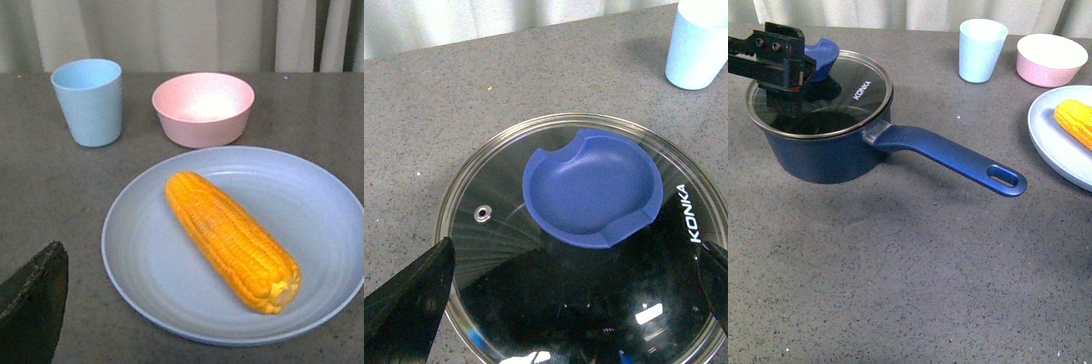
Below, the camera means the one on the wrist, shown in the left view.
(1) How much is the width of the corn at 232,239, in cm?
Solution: Approximately 4.8 centimeters.
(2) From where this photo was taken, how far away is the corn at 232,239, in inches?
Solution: Approximately 14.4 inches.
